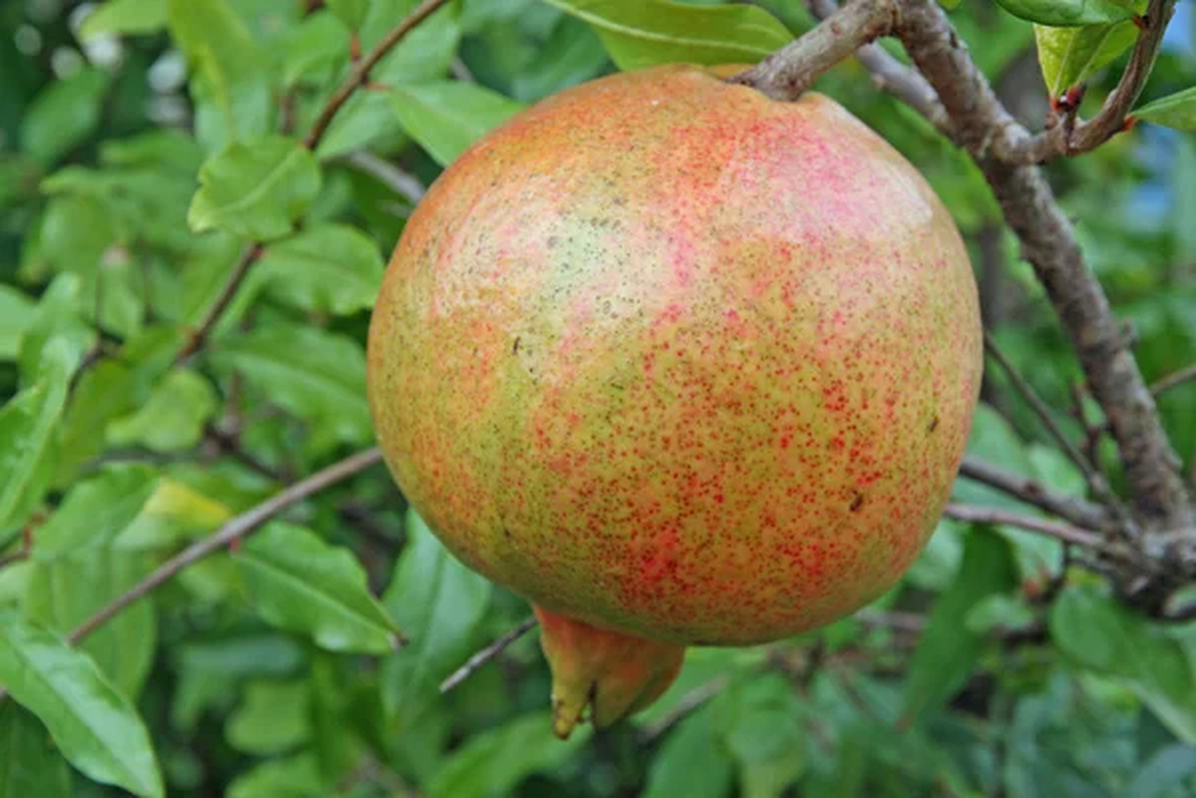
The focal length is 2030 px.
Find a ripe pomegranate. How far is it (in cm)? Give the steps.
Position in the image: (674, 372)
Edge pixels: (519, 593), (854, 120)
Apparent size = sqrt((854 - 519)^2 + (593 - 120)^2) = 580 px
Physical size ≈ 8.3 cm
Depth = focal length * physical size / apparent size = 2030 * 8.3 / 580 = 29.1 cm
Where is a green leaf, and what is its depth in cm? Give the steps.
Position in the image: (429, 621)
Edge pixels: (413, 729), (439, 541)
Apparent size = sqrt((439 - 413)^2 + (729 - 541)^2) = 190 px
Physical size ≈ 3.7 cm
Depth = focal length * physical size / apparent size = 2030 * 3.7 / 190 = 39.5 cm
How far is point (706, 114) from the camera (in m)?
0.300
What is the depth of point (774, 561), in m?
0.290
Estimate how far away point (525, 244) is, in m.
0.291
